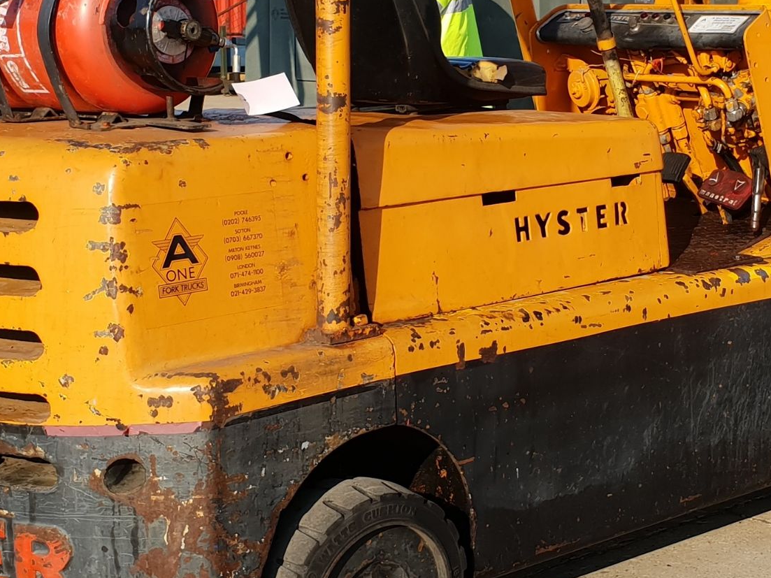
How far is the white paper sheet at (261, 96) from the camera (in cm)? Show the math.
Endpoints: (235, 94), (290, 82)
Physical size ≈ 13.3 cm
Size in the image = √((290 - 235)² + (94 - 82)²) = 56 px
Focal length ≈ 1570 px
Depth = focal length × physical size / size in the image = 1570 × 13.3 / 56 = 372.9 cm
